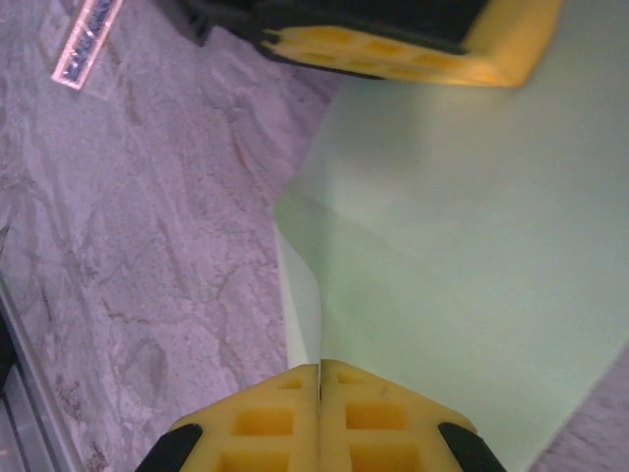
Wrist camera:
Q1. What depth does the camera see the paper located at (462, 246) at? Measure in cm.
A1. 10

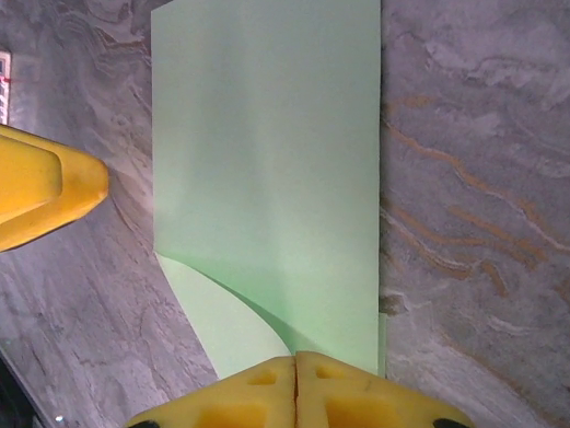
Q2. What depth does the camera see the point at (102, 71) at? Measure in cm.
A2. 20

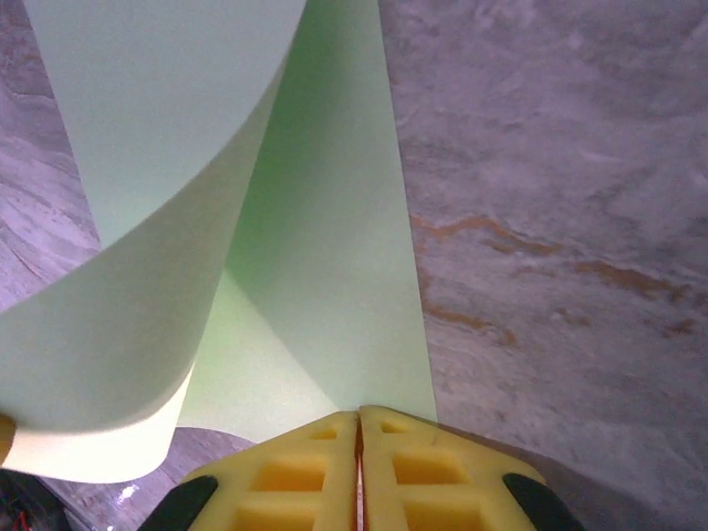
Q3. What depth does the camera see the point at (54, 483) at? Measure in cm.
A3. 31

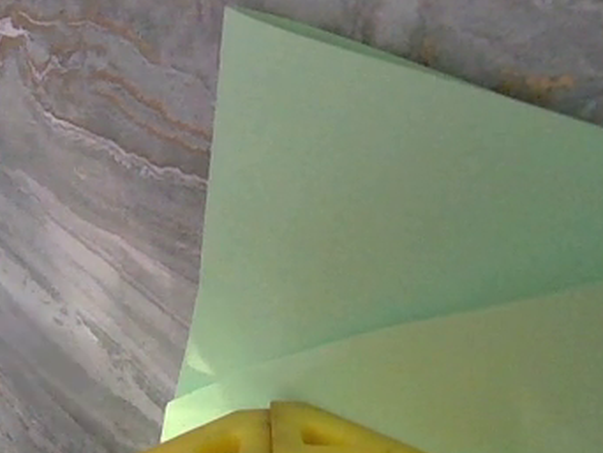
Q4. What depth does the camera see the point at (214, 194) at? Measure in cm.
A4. 9

